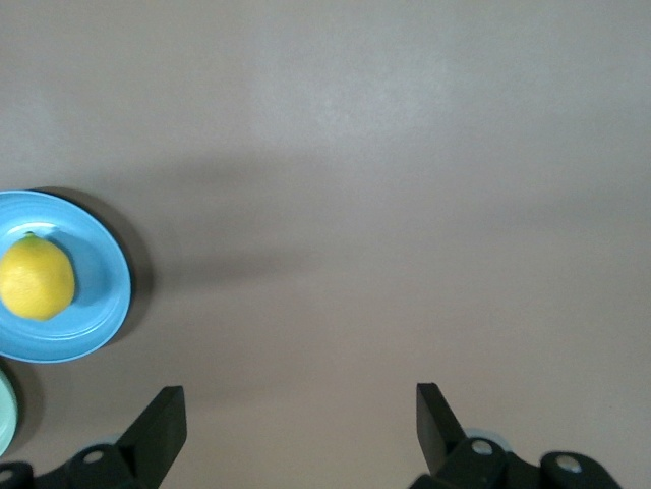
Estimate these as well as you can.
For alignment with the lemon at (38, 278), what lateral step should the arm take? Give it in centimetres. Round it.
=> Something like 27 cm left.
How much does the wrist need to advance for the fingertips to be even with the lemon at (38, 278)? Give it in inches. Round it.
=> 9 in along the approach axis.
